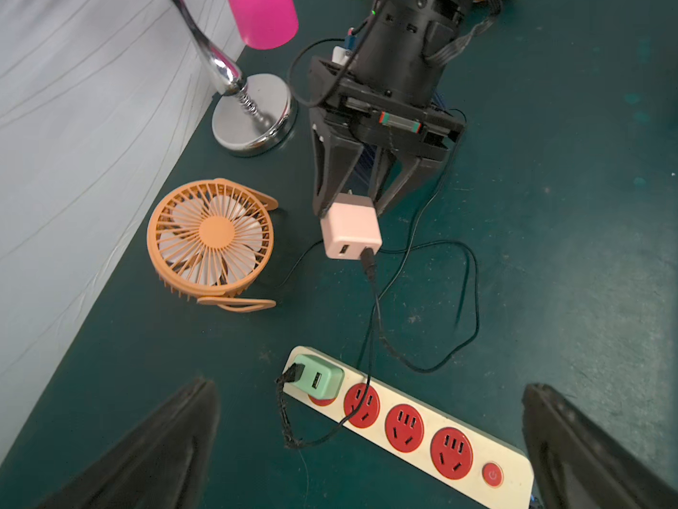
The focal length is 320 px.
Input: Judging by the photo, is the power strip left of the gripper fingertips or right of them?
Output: right
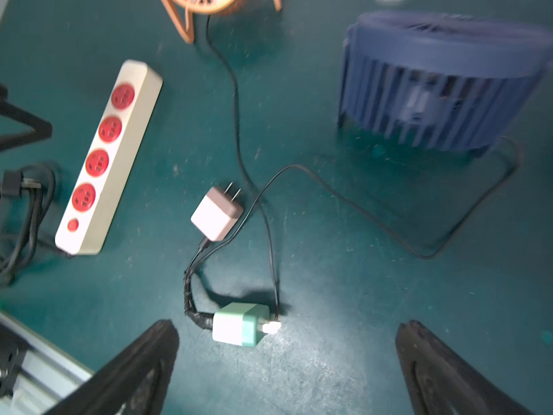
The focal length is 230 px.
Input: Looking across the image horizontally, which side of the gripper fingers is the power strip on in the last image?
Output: left
